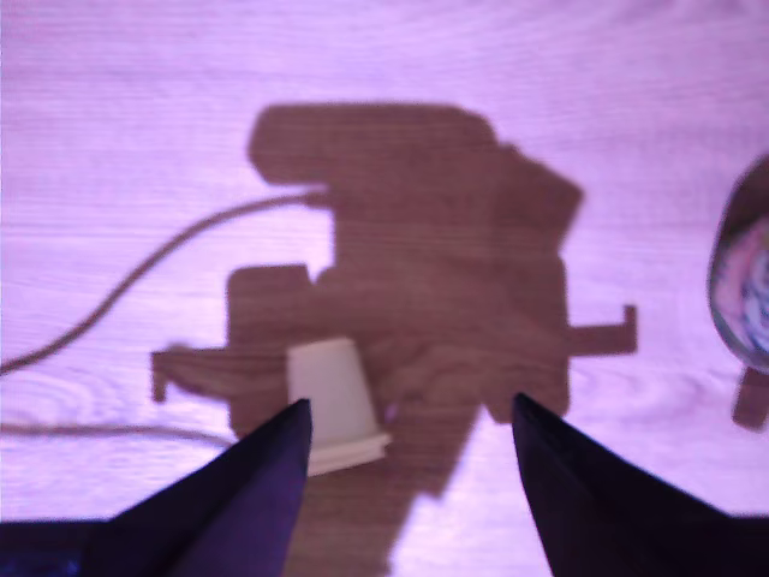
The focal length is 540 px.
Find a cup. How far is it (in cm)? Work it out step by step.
Position in the image: (327, 375)
Opposite edges: (319, 342), (352, 465)
Apparent span = √((352 - 319)² + (465 - 342)²) = 127 px
True span ≈ 4.8 cm
Depth = focal length × true span / apparent span = 540 × 4.8 / 127 = 20.4 cm
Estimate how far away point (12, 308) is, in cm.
20.3
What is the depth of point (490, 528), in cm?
21.5
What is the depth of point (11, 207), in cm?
20.4
